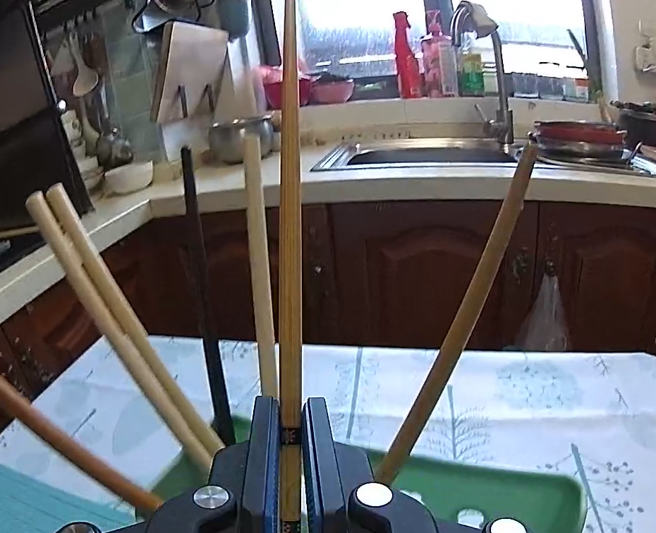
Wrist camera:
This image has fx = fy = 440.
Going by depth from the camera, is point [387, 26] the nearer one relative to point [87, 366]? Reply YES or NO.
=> NO.
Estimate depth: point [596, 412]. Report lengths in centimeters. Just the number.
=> 30.9
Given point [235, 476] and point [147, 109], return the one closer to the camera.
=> point [235, 476]
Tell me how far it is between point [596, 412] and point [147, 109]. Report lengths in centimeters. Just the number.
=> 94.7
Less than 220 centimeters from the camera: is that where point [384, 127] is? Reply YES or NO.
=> YES.
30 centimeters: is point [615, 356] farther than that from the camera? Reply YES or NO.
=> YES.
